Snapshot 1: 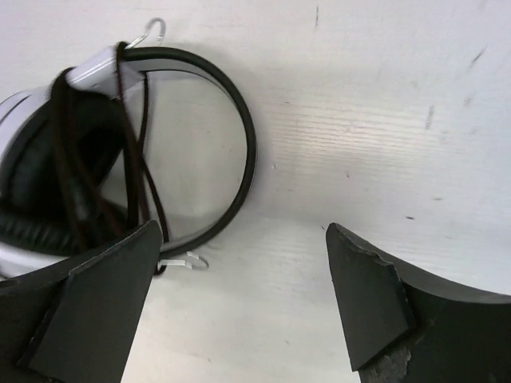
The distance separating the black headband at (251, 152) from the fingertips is eight centimetres.
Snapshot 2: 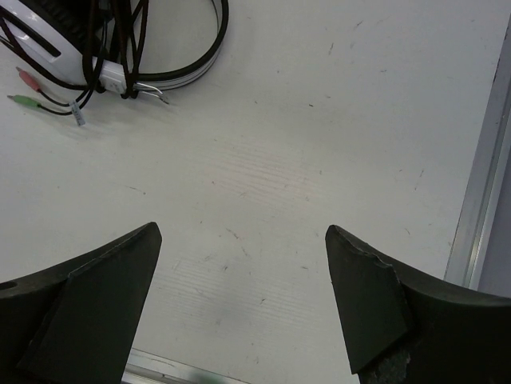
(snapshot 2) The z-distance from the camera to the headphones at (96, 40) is twenty-seven centimetres.
